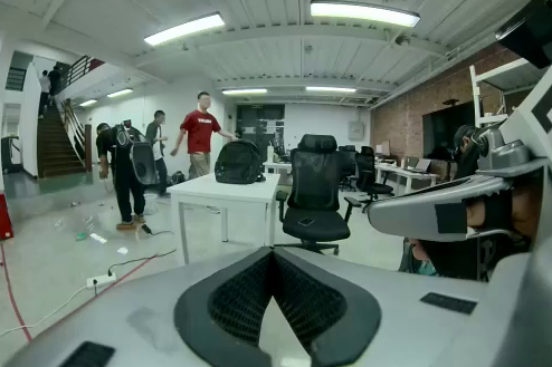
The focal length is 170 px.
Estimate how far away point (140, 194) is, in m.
1.77
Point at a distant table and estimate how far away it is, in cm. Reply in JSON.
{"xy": [232, 192], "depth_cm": 88.6}
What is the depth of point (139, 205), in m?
1.79
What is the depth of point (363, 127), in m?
4.94
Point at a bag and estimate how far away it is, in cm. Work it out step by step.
Position in the image: (239, 163)
Opposite edges: (216, 161), (262, 161)
Apparent size = 262 - 216 = 46 px
Actual size ≈ 31.6 cm
Distance = focal length * actual size / apparent size = 170 * 31.6 / 46 = 116.8 cm
